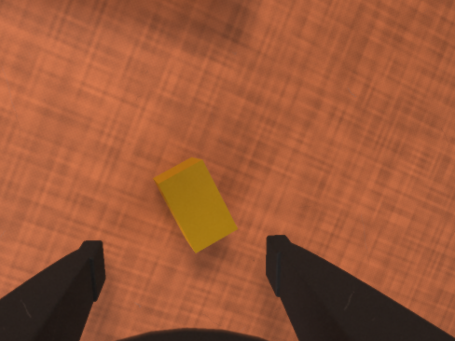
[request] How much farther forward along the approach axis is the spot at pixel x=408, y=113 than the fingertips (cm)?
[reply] Roughly 4.7 centimeters.
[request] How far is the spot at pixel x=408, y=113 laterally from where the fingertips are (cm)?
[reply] Right: 11.6 centimeters.
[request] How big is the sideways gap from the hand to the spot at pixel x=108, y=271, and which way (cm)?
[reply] Left: 3.6 centimeters.
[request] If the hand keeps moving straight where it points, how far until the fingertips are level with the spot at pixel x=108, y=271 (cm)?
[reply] Roughly 1.1 centimeters.
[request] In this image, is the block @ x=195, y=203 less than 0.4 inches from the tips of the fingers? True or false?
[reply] False.
